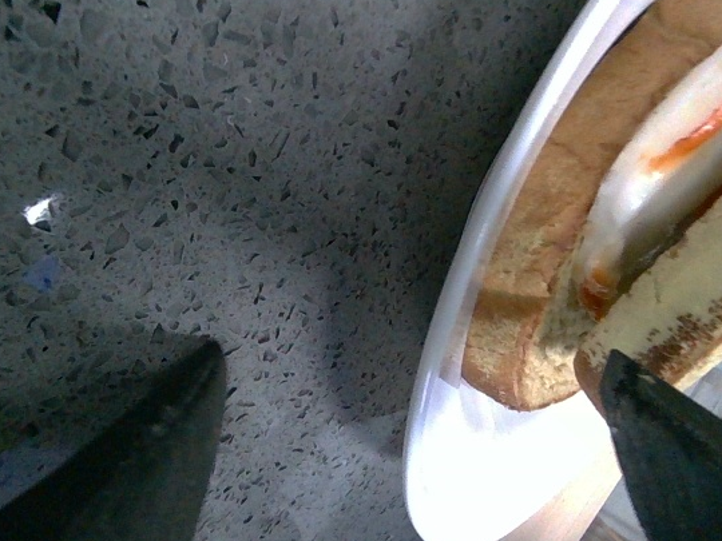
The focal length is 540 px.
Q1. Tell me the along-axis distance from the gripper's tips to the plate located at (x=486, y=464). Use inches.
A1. 1.3

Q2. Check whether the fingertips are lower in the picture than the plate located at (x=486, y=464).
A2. no

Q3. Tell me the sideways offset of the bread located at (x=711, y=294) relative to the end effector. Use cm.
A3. 5.4 to the right

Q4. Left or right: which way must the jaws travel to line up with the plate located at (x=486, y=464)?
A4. right

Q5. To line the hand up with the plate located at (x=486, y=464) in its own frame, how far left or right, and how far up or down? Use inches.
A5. 1.2 to the right and 2.5 down

